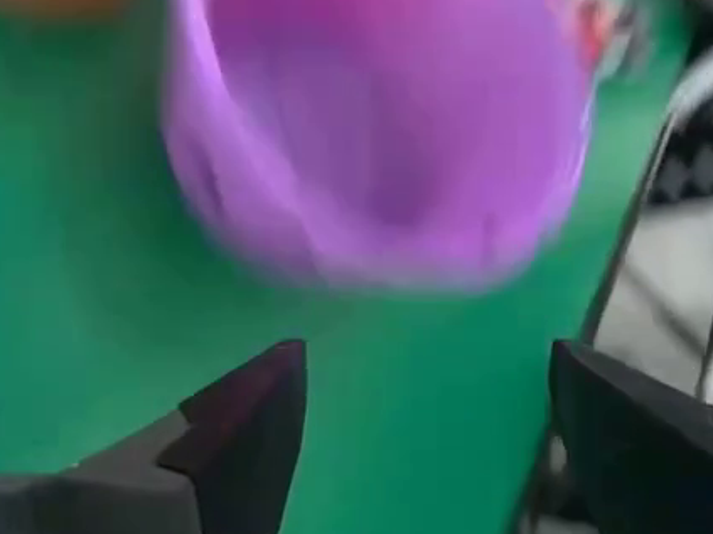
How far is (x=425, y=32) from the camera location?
0.938ft

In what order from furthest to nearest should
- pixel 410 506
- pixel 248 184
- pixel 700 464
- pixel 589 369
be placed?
pixel 410 506, pixel 248 184, pixel 589 369, pixel 700 464

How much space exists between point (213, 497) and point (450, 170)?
0.857 ft

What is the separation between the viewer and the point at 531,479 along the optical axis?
1.230 feet

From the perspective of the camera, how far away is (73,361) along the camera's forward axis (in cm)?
25.5

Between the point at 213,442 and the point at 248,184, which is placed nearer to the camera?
the point at 213,442

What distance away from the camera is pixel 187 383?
0.277m

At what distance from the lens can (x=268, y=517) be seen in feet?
0.273

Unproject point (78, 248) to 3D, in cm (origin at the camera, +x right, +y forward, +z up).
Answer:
(-13.0, 26.2, 0.9)

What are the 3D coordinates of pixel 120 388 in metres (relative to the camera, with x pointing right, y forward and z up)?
(-0.111, 0.263, -0.057)

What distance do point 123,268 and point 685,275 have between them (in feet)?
7.164

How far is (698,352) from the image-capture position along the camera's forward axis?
1.962m

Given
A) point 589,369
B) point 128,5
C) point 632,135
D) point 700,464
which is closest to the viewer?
point 700,464

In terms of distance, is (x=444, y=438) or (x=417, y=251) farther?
(x=444, y=438)

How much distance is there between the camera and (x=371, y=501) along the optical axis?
0.318 m

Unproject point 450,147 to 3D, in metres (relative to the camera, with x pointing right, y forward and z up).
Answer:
(0.053, 0.304, 0.067)

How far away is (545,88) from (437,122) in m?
0.071

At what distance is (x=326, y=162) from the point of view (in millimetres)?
325

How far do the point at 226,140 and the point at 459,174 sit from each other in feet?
0.527

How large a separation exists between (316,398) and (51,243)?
15.4cm

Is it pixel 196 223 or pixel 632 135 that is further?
pixel 632 135

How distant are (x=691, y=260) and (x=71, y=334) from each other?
2.267 metres

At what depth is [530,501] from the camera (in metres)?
0.370
